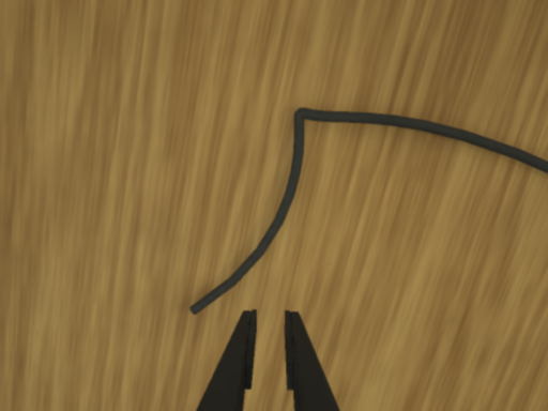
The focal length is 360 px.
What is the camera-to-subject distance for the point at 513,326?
0.23 m

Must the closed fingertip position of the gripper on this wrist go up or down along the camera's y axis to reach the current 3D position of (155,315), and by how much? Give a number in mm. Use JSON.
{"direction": "down", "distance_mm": 26}

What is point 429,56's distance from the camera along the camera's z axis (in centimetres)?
19.8

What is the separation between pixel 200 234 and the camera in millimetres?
222

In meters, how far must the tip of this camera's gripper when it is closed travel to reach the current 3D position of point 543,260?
0.19

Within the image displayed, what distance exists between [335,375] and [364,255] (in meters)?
0.09

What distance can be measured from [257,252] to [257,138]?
0.221 ft

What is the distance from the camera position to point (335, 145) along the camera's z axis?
0.21 m

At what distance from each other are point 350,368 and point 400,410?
1.94 inches

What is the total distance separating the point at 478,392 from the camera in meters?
0.25

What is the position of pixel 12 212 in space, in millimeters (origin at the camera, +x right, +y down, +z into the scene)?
(-159, 4, 219)

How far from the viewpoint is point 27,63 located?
0.20 meters

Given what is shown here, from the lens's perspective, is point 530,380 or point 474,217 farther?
point 530,380

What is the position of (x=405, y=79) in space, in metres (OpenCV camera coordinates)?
(0.073, -0.070, 0.201)

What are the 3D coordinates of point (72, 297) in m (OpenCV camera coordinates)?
(-0.130, 0.059, 0.232)

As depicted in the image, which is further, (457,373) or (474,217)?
(457,373)

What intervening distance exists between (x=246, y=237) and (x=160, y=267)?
0.191 ft

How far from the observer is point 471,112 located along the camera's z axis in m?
0.20

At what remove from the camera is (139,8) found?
193 millimetres

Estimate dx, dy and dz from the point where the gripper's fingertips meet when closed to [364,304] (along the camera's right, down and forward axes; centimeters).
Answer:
(5.9, 1.8, 9.0)

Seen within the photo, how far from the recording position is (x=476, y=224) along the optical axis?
0.22 meters

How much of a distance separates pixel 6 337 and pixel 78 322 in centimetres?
5.0

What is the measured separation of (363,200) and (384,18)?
10.0 cm
